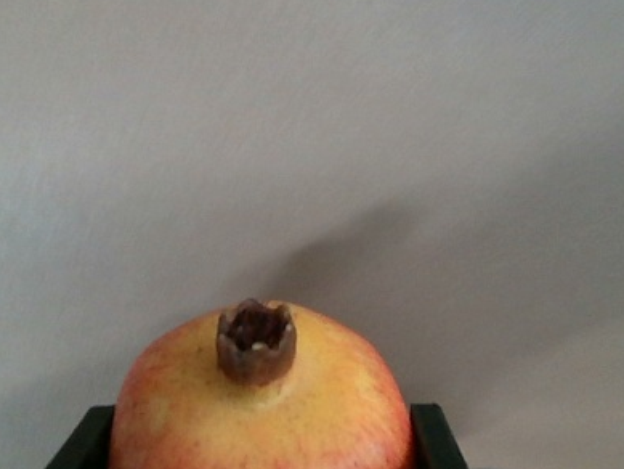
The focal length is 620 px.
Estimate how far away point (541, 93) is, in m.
0.182
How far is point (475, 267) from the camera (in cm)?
19.1
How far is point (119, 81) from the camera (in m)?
0.185
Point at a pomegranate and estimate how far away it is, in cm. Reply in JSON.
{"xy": [262, 466], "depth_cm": 11.3}
